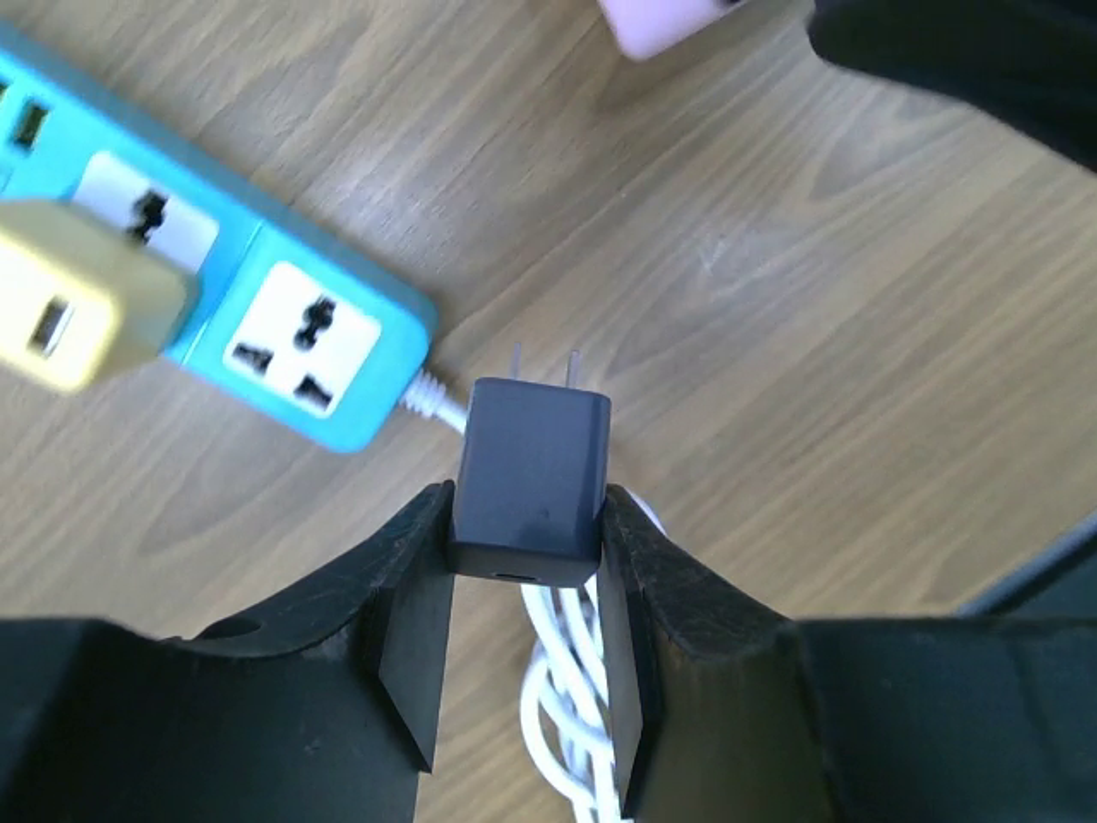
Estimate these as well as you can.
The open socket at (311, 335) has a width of 3.4 cm.
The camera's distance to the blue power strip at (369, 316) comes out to 18.7 cm.
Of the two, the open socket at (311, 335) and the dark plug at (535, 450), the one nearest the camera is the dark plug.
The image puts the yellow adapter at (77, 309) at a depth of 13.7 cm.
